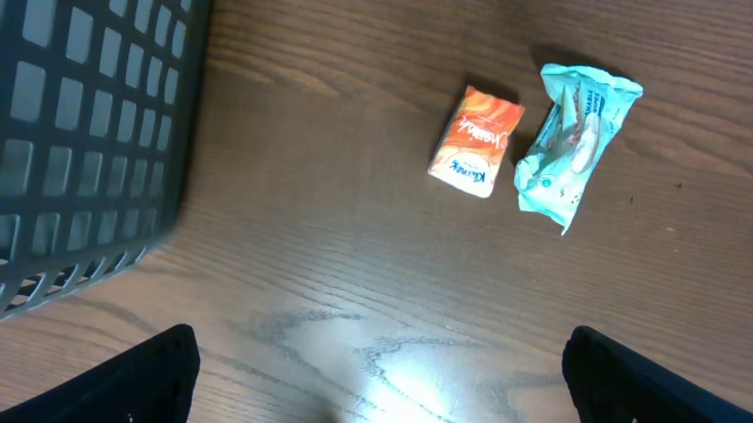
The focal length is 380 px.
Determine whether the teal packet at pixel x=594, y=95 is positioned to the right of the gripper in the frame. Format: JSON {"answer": true}
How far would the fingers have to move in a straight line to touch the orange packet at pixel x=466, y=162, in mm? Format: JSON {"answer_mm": 215}
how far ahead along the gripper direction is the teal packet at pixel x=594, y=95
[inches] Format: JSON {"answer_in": 8.2}
